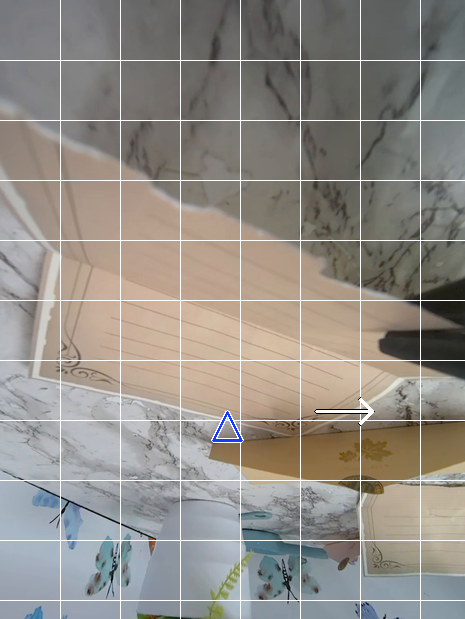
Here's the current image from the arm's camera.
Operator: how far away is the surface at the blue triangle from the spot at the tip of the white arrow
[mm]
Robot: 100 millimeters
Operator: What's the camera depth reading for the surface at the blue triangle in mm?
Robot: 232 millimeters
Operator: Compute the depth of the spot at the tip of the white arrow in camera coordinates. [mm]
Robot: 207 millimeters
